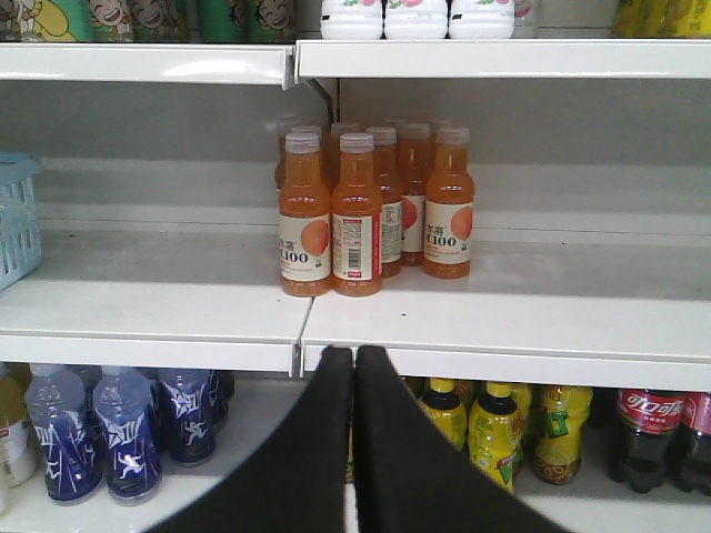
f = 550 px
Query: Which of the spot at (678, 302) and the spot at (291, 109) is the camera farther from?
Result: spot at (291, 109)
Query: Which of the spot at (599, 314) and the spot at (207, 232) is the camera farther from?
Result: spot at (207, 232)
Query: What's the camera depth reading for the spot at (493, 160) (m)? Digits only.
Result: 0.846
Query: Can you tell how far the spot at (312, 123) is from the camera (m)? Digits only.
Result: 0.823
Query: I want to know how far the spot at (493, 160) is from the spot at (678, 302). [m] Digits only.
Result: 0.321
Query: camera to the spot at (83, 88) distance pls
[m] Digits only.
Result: 0.853
